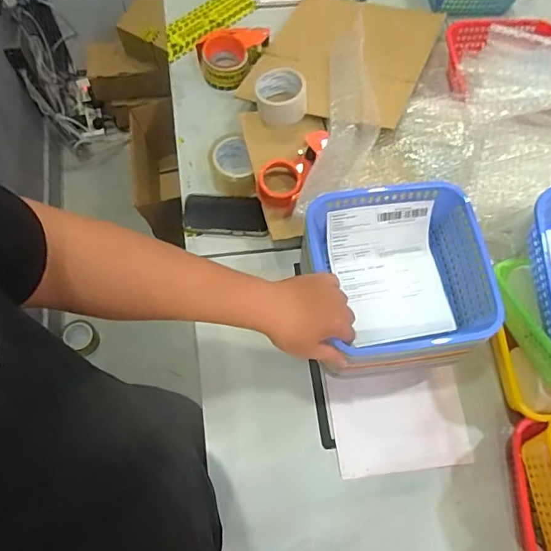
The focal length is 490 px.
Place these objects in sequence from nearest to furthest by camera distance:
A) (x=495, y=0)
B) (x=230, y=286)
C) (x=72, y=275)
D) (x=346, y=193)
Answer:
(x=72, y=275)
(x=230, y=286)
(x=346, y=193)
(x=495, y=0)

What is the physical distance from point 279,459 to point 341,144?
1.632 feet

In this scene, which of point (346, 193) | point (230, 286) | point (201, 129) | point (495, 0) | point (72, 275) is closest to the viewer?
point (72, 275)

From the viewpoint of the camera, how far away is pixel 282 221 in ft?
2.745

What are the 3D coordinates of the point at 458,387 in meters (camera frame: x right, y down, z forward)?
(0.294, 0.182, 0.766)

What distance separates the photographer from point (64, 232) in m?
0.400

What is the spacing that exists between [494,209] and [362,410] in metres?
0.369

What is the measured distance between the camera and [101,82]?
72.20 inches

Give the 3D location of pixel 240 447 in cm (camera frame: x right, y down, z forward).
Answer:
(-5.2, 26.2, 71.7)

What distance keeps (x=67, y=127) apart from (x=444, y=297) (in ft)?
4.740

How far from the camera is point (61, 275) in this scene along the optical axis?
39.9 centimetres

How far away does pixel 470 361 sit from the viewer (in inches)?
31.00

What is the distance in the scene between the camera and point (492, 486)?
0.698m

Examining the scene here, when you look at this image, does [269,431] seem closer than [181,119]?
Yes

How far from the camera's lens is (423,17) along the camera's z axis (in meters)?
1.079

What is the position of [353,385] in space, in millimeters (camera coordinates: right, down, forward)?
(123, 177, 757)

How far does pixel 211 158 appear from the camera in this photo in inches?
34.99

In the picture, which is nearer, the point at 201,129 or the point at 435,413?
the point at 435,413

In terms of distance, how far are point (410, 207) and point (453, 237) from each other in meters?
0.075

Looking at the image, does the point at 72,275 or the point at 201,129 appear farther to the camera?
the point at 201,129

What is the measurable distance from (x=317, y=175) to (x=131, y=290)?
0.376m

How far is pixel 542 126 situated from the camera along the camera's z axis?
822 millimetres

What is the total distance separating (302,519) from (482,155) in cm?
63.8
